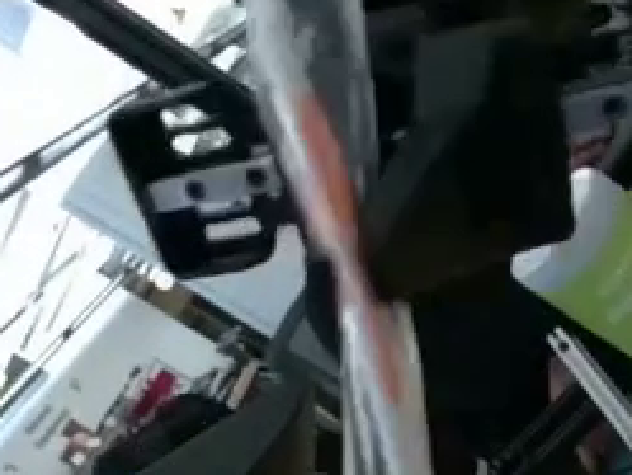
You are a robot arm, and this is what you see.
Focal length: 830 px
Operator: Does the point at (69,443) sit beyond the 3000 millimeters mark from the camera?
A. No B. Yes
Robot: B. Yes
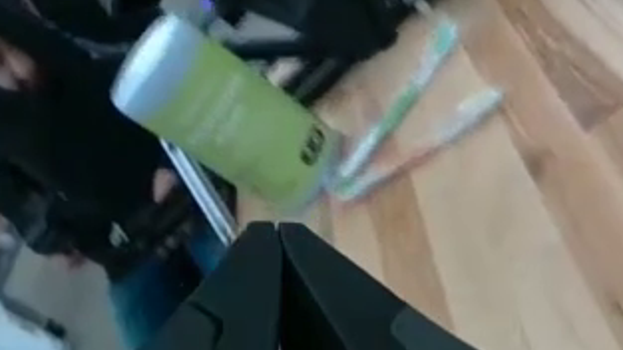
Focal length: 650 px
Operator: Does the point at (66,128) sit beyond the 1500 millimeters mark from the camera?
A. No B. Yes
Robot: A. No
